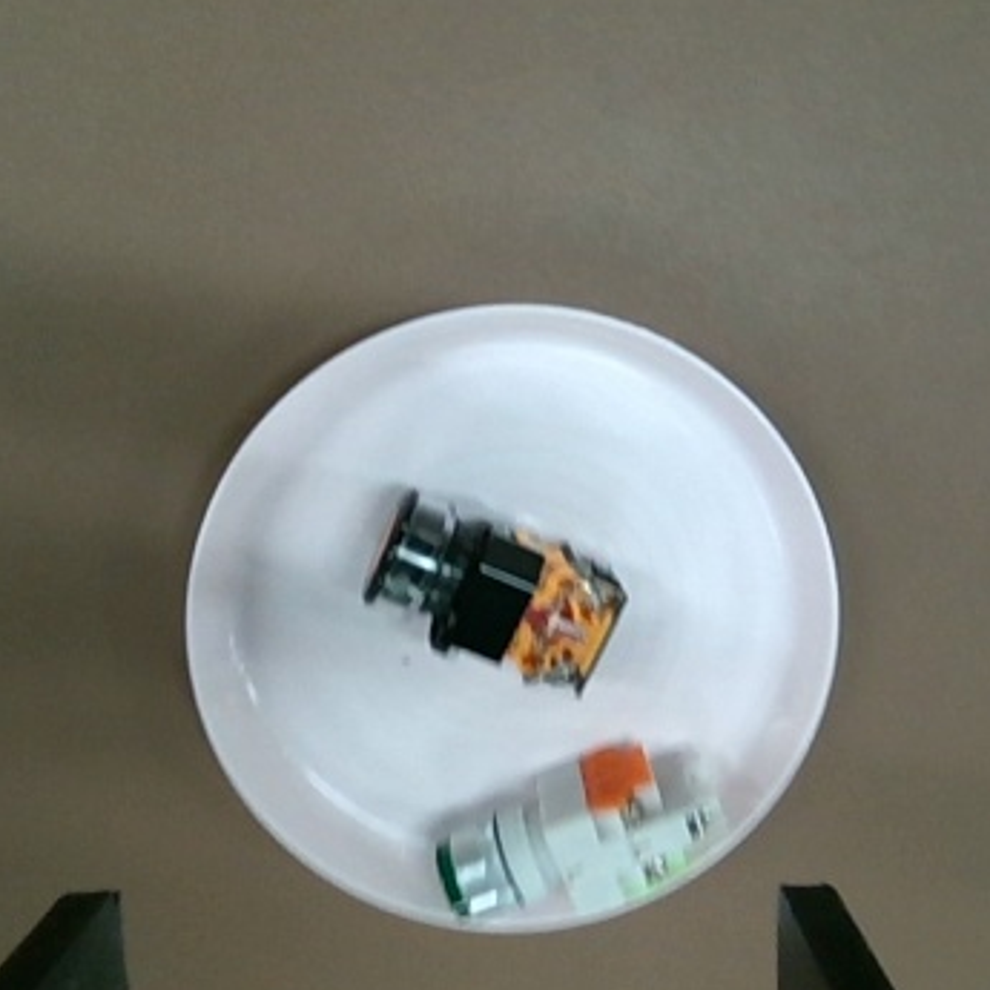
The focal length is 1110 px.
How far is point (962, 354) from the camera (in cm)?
32.3
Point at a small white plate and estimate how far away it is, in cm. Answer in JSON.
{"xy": [558, 420], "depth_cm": 31.8}
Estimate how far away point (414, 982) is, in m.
0.357
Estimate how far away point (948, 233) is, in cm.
31.6
